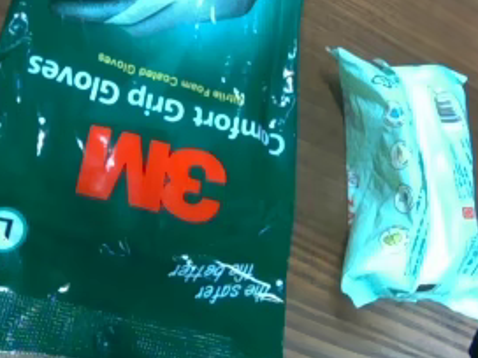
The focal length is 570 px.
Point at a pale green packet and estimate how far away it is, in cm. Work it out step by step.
Position in the image: (413, 250)
Opposite edges: (404, 68), (415, 301)
Size in the image = √((415 - 404)² + (301 - 68)²) = 233 px
Real size ≈ 10.6 cm
Distance = focal length · real size / size in the image = 570 · 10.6 / 233 = 25.9 cm
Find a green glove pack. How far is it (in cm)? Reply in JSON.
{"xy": [106, 265], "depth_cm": 21.2}
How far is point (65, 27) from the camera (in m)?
0.229
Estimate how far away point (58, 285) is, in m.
0.205
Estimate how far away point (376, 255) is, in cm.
24.6
